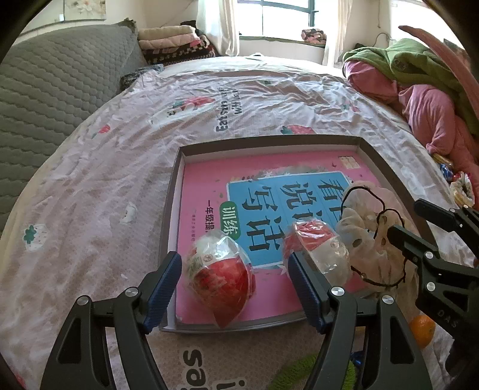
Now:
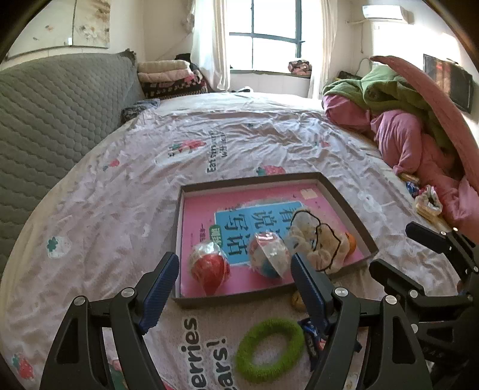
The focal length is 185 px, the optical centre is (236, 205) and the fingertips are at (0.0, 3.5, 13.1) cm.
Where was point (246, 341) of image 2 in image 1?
[276, 387]
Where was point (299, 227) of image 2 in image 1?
[358, 212]
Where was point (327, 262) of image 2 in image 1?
[399, 271]
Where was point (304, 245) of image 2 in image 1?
[368, 243]
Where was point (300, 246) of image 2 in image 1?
[363, 244]
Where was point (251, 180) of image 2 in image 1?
[276, 140]
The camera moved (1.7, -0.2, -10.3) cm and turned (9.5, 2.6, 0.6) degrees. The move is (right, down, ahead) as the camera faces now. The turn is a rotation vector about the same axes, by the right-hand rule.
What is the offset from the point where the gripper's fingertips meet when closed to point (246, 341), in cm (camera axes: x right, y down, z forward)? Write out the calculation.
Match in image 1: (276, 387)
Lens distortion: too large to triangulate
Depth ≈ 16.1 cm
Right of the camera ≈ 1.1 cm
Down from the camera ≈ 14.6 cm
From the fingertips = (right, down, depth) − fingertips = (1.1, 14.6, 16.1) − (0.0, 3.5, 13.1) = (1.1, 11.1, 3.0) cm
Between the fingers? no
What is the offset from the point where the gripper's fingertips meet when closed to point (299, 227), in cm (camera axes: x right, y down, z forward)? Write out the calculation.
Match in image 1: (358, 212)
Lens distortion: too large to triangulate
Depth ≈ 25.9 cm
Right of the camera ≈ 9.1 cm
Down from the camera ≈ 3.2 cm
From the fingertips = (right, down, depth) − fingertips = (9.1, 3.2, 25.9) − (0.0, 3.5, 13.1) = (9.1, -0.3, 12.8) cm
Between the fingers? no
